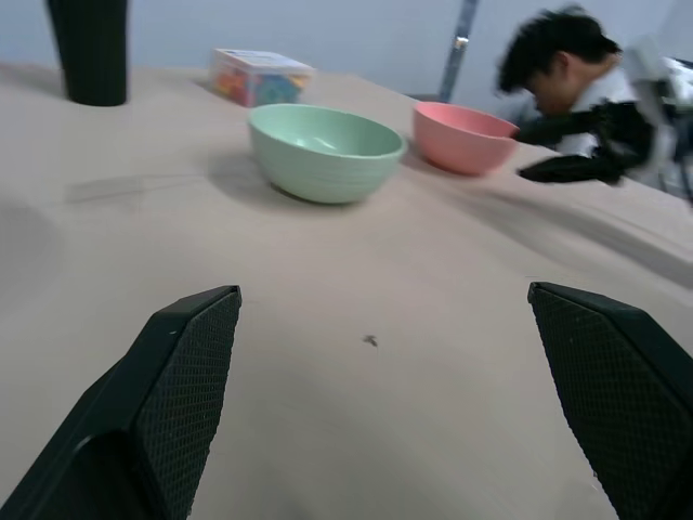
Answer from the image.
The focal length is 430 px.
Give the depth of the surface at (213, 393) relative to the camera. (Unit: mm)
83
How far into the scene is the surface at (672, 258), counting from the camera? (Unit: mm)
397
What distance separates the person at (570, 69) from the camera? (Unit: mm)
891
From the camera, how far is the surface at (663, 74)? (Unit: mm)
319
I need to know: is the surface at (414, 148) over 1000 mm from the camera? (Y/N)
N
